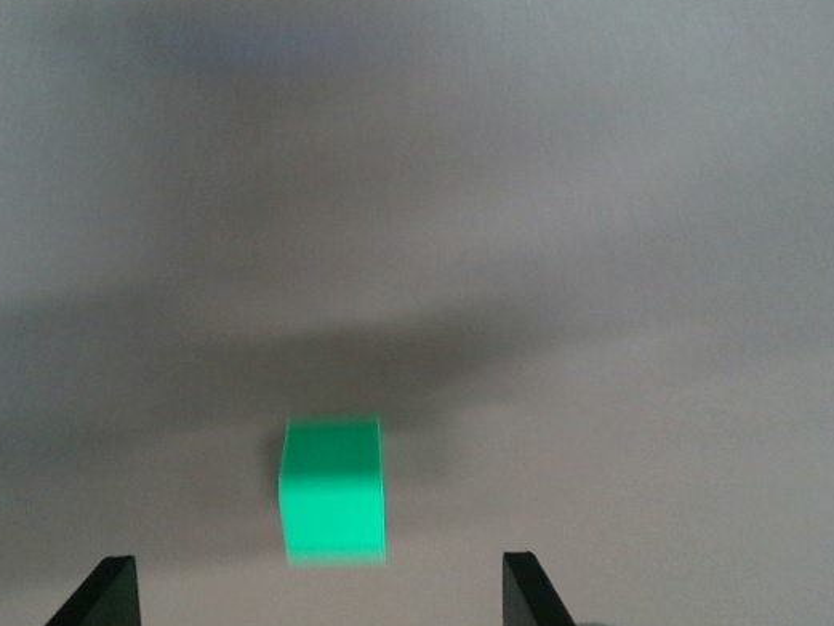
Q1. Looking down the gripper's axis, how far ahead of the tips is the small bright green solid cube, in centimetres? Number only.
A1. 5.4

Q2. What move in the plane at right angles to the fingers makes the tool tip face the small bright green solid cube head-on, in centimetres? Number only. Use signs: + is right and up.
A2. (0.1, 0.8)

